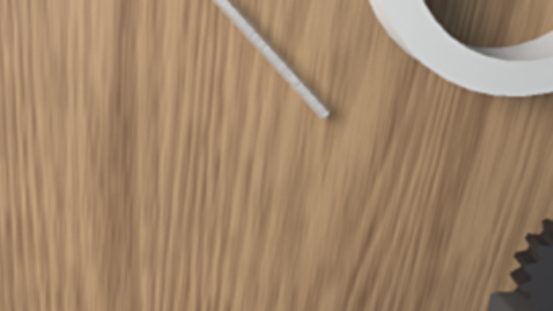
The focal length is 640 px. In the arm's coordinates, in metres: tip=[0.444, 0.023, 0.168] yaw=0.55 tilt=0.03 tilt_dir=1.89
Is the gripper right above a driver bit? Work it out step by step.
Driver bit: at (254, 36)
Where the gripper would land: (233, 124)
Error right in the picture ≈ 0.007 m
Error up in the picture ≈ 0.032 m
Picture right, in the arm's axes = (cos(yaw), sin(yaw)) = (cos(0.55), sin(0.55)) = (0.853, 0.523)
Picture up, in the arm's axes = (-sin(yaw), cos(yaw)) = (-0.523, 0.853)
Move = error right × picture right + error up × picture up = 0.007 × (0.853, 0.523) + 0.032 × (-0.523, 0.853) = (-0.011, 0.031) m
Target = tip + move = (0.444, 0.023) + (-0.011, 0.031) = (0.433, 0.054) m
Distance to move = √((-0.011)² + 0.031²) = 0.033 m
Lined up (within 0.02 m)? 0.033 ≥ 0.02, so no
